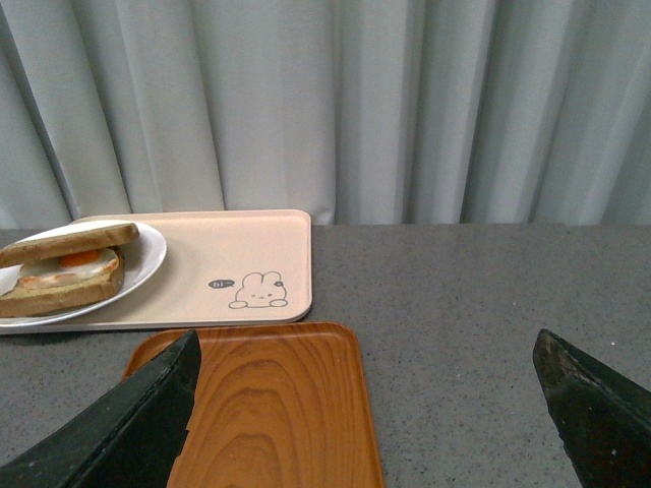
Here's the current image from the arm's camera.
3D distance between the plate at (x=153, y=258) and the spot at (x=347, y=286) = 10.1 inches
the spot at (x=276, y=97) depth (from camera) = 22.1 inches
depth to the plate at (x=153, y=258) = 20.9 inches
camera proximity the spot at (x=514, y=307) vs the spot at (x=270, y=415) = the spot at (x=270, y=415)
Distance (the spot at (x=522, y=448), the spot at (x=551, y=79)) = 19.1 inches
